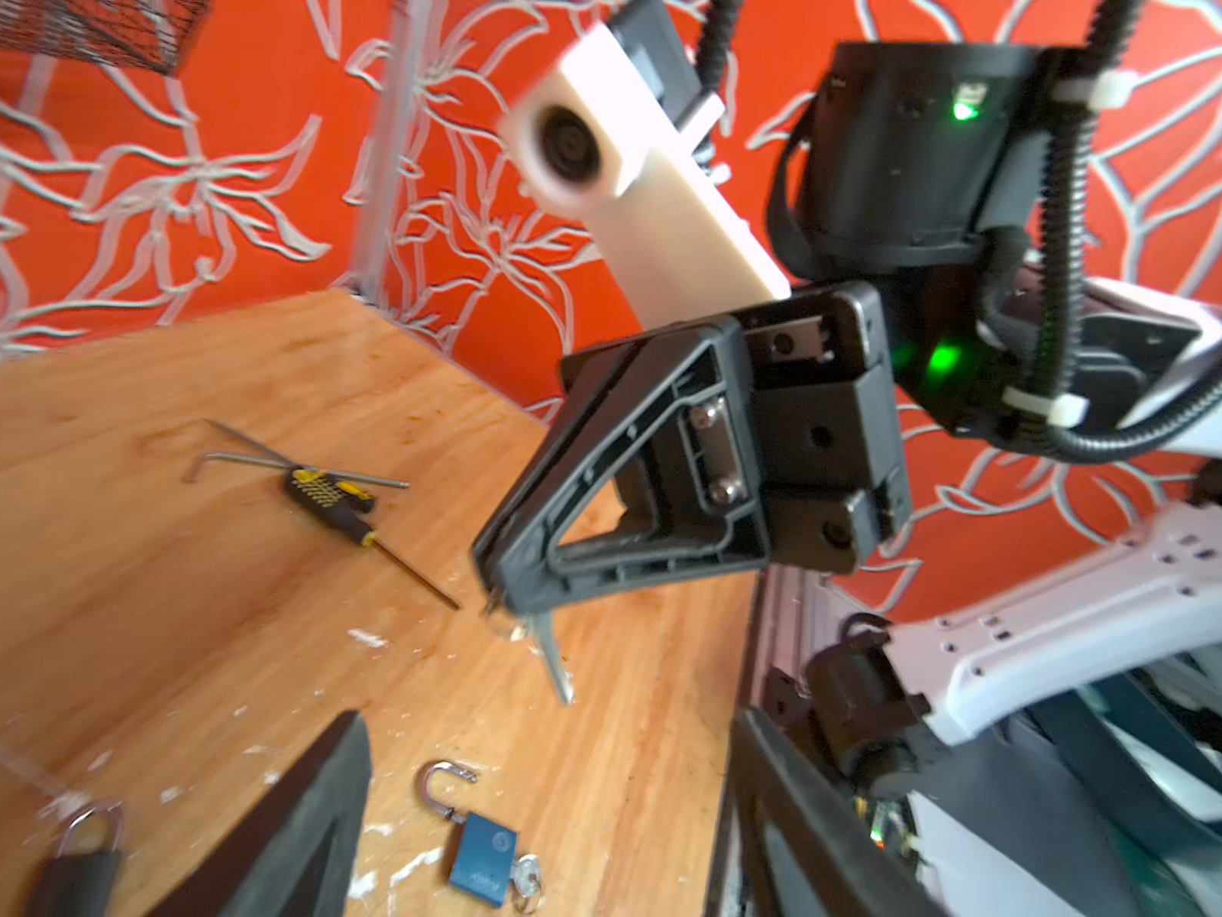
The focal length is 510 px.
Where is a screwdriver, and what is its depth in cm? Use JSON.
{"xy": [312, 488], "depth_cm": 45.4}
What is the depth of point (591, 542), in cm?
14.4
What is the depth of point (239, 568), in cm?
40.2
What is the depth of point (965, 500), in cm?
59.9
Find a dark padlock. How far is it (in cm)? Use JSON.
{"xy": [78, 873], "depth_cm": 24.9}
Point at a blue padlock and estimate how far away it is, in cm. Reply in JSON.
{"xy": [490, 842], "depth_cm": 31.9}
